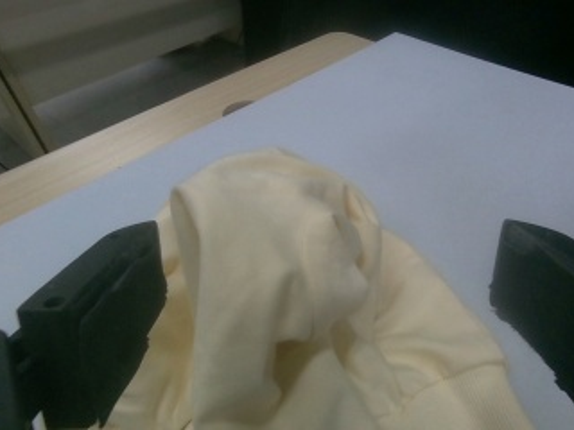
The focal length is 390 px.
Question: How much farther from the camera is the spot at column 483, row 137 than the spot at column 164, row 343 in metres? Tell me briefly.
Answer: Looks like 0.174 m.

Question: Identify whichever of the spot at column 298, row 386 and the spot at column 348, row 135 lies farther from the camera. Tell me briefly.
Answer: The spot at column 348, row 135.

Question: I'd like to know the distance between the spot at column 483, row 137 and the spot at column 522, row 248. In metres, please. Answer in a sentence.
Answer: I'd say 0.300 m.

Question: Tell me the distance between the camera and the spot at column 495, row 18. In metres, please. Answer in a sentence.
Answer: It's roughly 0.595 m from the lens.

